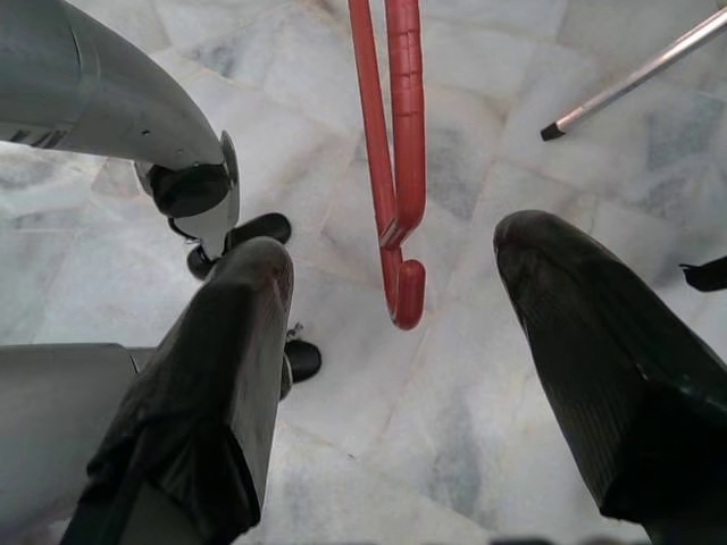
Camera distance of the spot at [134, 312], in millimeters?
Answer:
Its depth is about 789 mm.
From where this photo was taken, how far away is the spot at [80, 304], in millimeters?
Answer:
Its depth is about 800 mm.
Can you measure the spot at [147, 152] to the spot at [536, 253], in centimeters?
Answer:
Estimated: 38.6 cm.
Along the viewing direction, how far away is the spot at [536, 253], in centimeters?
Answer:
Estimated at 8.4 cm.
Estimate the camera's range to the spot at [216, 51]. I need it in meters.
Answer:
About 0.882 m from the camera.
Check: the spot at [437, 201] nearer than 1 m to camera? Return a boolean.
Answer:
True
